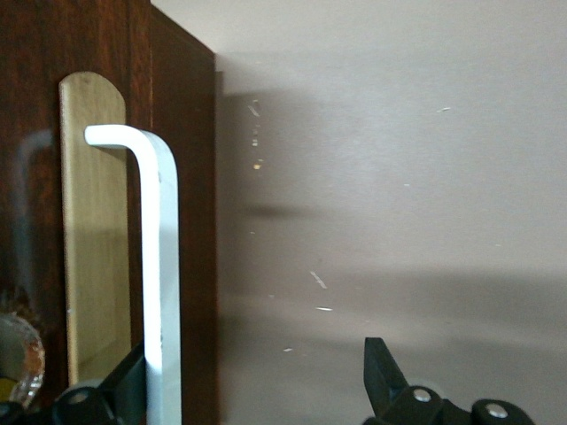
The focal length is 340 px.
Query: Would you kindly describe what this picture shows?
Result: A white bar handle is mounted on a light wooden plate on a dark brown wooden panel, with a scuffed pale wall behind it and black gripper fingers at the bottom edge.
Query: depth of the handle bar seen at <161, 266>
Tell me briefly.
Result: The camera is 0.124 m from the handle bar seen at <161, 266>.
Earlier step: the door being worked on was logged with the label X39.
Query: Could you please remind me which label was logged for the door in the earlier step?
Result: The door was logged with the label X39.
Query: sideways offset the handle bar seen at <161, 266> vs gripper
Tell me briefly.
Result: That's 0.035 m to the left.
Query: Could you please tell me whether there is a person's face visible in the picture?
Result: No, there isn't.
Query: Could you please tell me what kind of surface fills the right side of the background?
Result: A plain, scuffed, light-coloured wall.
